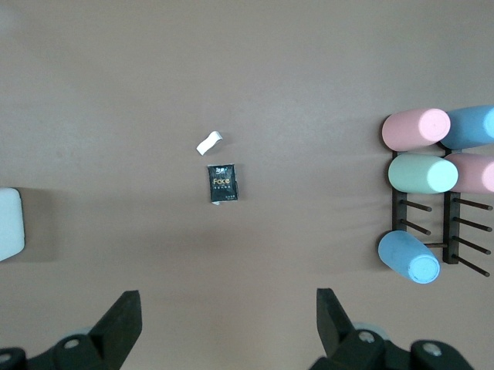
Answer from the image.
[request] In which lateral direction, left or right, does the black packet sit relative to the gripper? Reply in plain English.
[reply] With respect to the fingers, the black packet is located on the left.
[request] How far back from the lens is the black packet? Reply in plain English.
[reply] Along the camera's viewing axis, the black packet is 0.588 m out.
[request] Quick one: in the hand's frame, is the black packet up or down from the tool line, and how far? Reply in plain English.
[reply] For the arm to point straight at the black packet, its up/down shift in the gripper's own frame is 0.024 m up.
